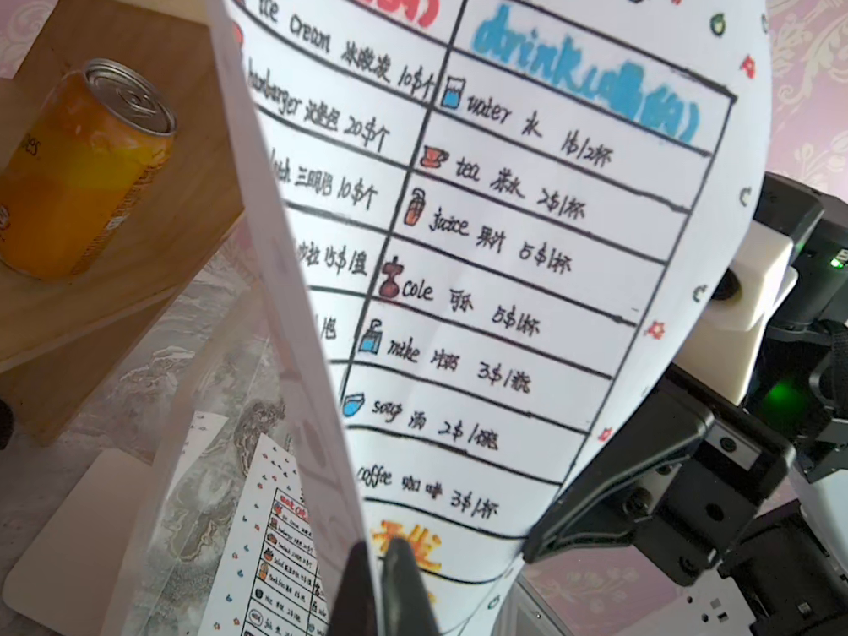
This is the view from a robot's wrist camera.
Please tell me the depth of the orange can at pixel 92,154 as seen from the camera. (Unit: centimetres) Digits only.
29.0
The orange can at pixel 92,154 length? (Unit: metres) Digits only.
0.122
